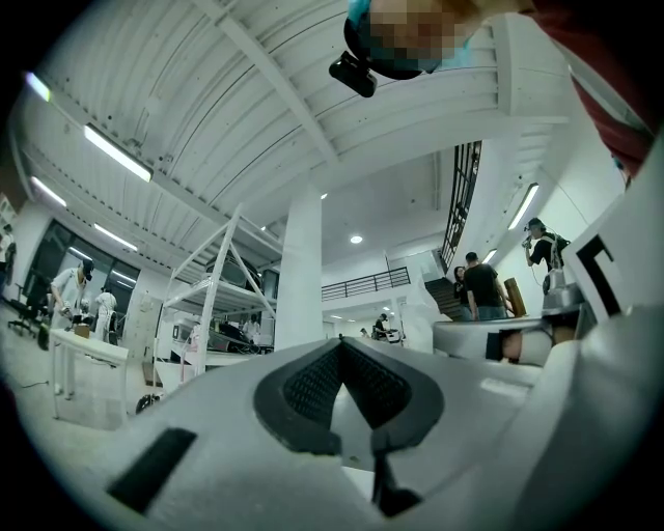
Input: What's the depth to point (297, 184)? Roughly is fine. Use a full sentence.
Output: The estimated depth of point (297, 184) from the camera is 1.9 metres.
Input: At what distance from the camera does point (321, 152) appear? Roughly is fine. Use a full sentence.
Output: From where the picture was taken, point (321, 152) is about 1.5 metres away.
Input: Depth to point (199, 189), please. Roughly is fine. Tell me briefly.
Output: The distance from the camera to point (199, 189) is 1.8 metres.
Input: Need the farther of point (316, 269) and point (238, 151) from the camera. Use a full sentence.
Output: Of the pair point (316, 269) and point (238, 151), the one farther out is point (238, 151).
Input: What's the z-distance of point (261, 126) from the camera? Roughly is fine. Use a full sentence.
Output: The distance from the camera to point (261, 126) comes out to 1.2 metres.
Input: What's the camera's distance to point (261, 174)? Roughly is fine. Use a full sentence.
Output: The estimated depth of point (261, 174) from the camera is 1.7 metres.
